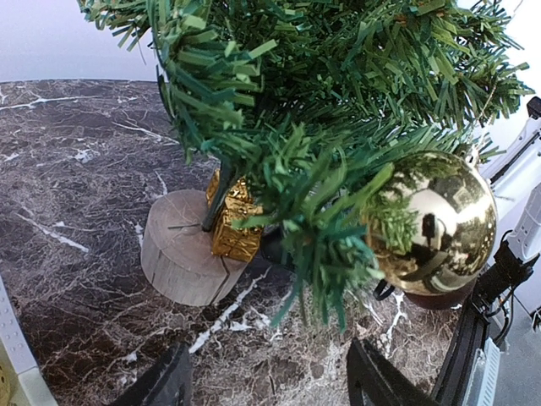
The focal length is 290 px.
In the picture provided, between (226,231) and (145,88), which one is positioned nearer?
(226,231)

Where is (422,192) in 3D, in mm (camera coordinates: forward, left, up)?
(78, -48, 4)

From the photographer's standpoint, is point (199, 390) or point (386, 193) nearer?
point (386, 193)

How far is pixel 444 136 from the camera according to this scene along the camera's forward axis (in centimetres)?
10.9

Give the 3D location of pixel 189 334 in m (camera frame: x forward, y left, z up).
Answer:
(0.211, 0.059, -0.104)

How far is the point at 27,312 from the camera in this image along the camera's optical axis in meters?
0.15

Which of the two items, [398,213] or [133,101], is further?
[133,101]

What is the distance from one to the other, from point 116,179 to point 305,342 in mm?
263

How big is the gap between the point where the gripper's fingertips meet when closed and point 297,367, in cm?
16.4

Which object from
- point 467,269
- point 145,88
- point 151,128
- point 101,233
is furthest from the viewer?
point 145,88

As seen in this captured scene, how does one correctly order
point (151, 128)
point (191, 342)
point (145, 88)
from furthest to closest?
point (145, 88) > point (151, 128) > point (191, 342)

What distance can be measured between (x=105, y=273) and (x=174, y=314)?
0.07 meters

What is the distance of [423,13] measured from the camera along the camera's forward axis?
64mm

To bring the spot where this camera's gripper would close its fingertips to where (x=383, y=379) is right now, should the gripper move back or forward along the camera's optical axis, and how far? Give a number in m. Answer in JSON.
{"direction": "back", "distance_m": 0.030}

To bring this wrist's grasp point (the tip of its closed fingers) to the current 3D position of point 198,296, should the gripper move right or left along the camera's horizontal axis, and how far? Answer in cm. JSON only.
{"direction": "left", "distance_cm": 5.5}

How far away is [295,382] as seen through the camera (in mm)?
214

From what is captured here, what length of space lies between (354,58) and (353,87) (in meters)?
0.02

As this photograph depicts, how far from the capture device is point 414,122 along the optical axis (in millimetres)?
119

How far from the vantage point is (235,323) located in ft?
0.78

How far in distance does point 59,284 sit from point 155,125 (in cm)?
29.4

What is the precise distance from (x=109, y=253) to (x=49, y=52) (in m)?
0.42

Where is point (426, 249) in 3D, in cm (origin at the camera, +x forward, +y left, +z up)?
(7.6, -4.8, -1.4)

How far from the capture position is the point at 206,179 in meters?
0.37

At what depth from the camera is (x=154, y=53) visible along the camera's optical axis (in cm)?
52.4

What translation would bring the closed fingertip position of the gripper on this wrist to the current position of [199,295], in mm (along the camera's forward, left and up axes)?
(129, 54, -19)

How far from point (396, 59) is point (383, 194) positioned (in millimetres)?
46

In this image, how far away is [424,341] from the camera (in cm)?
31.3
